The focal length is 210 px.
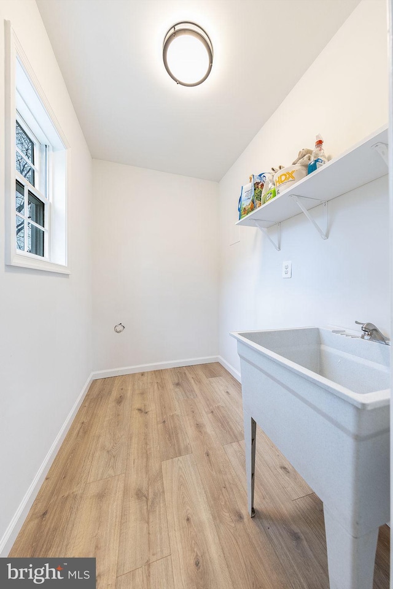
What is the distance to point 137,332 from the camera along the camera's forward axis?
255 centimetres

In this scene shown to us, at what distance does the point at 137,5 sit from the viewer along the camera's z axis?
42.4 inches

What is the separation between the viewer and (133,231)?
2.49 m

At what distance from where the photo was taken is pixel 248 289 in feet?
6.91

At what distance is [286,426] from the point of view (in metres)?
0.68

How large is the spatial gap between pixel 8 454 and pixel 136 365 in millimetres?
1721

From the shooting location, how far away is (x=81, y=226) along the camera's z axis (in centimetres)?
195

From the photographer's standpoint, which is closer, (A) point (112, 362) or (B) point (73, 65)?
(B) point (73, 65)

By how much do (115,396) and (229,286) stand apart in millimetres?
1715

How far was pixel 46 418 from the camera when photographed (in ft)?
3.90

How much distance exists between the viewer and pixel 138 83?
1.46 meters

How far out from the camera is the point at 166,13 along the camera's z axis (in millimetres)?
1106

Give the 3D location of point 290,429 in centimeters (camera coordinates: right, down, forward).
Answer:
(30, 44, 66)

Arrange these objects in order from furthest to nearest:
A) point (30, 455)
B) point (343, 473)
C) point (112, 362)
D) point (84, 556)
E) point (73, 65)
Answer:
1. point (112, 362)
2. point (73, 65)
3. point (30, 455)
4. point (84, 556)
5. point (343, 473)

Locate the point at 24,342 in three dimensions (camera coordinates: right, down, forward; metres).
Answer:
(-0.82, 0.23, 0.98)

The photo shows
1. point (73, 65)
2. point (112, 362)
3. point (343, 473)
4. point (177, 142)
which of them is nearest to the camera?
point (343, 473)

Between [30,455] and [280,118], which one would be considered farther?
[280,118]

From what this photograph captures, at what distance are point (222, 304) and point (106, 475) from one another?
202 cm

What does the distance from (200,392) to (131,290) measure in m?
1.41

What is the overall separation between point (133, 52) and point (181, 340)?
258 cm

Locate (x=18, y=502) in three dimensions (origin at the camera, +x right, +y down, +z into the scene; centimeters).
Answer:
(-78, 91, 89)

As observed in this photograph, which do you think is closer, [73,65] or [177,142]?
[73,65]

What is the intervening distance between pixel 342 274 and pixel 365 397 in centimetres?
89
